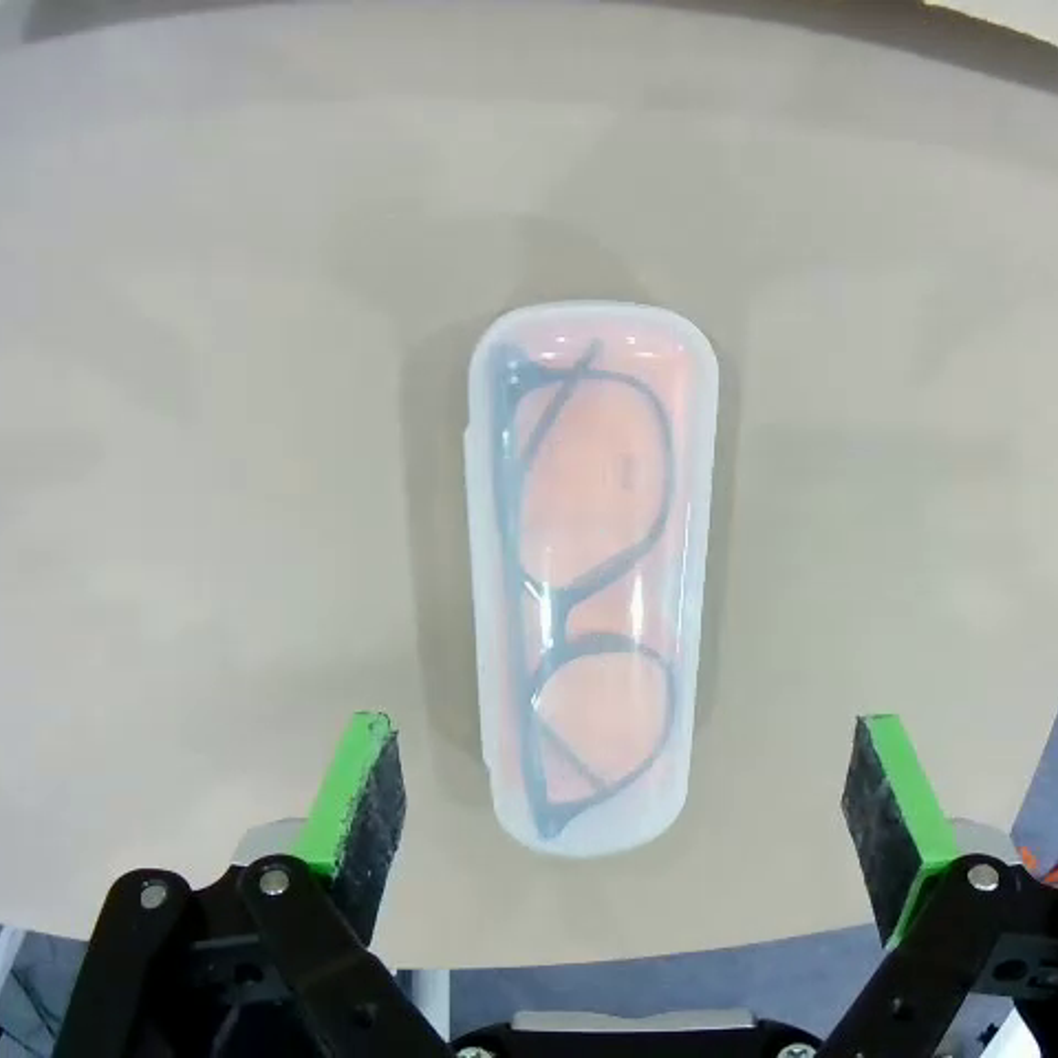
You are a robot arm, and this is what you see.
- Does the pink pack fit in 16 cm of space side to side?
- Yes.
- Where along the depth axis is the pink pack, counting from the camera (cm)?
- 22.8 cm.
